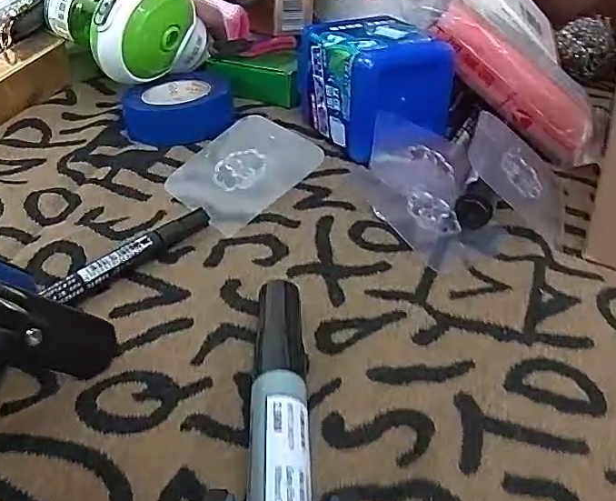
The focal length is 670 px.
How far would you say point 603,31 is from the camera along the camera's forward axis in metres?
0.411

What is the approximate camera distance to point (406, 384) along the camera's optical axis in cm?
20.1

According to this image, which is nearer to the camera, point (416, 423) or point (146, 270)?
point (416, 423)

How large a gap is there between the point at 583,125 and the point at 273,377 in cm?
21.5

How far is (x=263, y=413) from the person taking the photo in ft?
0.536

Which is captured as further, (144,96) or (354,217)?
(144,96)

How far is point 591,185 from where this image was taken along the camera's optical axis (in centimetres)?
31.7

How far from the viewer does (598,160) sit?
0.996 feet

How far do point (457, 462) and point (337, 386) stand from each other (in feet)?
0.140

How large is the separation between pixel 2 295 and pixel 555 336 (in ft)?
0.570

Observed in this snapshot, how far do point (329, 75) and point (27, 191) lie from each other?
0.148m

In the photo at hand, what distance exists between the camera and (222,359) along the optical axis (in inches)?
8.16

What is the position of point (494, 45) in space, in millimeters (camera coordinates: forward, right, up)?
(309, 89, 100)

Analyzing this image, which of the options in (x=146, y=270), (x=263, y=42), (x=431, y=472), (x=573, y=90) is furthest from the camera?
(x=263, y=42)

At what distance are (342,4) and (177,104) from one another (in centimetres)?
12.4

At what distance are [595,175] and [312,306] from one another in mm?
184

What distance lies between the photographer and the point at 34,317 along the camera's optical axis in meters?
0.141

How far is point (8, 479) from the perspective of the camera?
0.164 meters

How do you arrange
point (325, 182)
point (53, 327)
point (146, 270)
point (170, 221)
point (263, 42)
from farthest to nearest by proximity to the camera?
point (263, 42), point (325, 182), point (170, 221), point (146, 270), point (53, 327)

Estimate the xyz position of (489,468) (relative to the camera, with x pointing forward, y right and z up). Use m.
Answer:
(0.176, 0.050, -0.059)

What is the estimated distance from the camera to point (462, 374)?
8.06 inches

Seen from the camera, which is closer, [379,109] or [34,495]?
[34,495]

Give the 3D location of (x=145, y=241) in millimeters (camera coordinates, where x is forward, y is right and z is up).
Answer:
(246, -59, 4)
